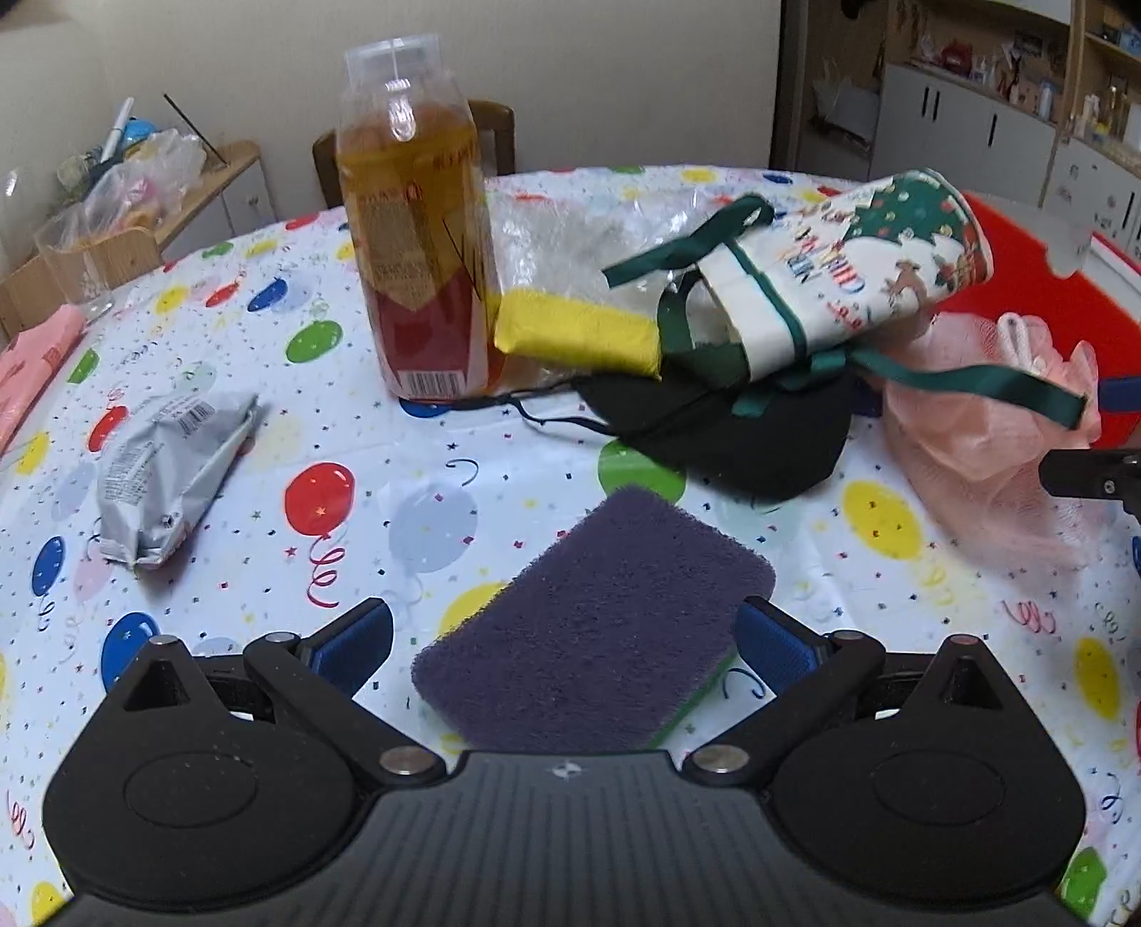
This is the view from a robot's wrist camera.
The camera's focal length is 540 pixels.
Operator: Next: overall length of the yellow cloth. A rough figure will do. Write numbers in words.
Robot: eighty-eight millimetres
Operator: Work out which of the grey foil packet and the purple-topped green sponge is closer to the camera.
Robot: the purple-topped green sponge
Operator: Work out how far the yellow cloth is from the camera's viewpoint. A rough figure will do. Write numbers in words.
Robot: two hundred sixty-five millimetres
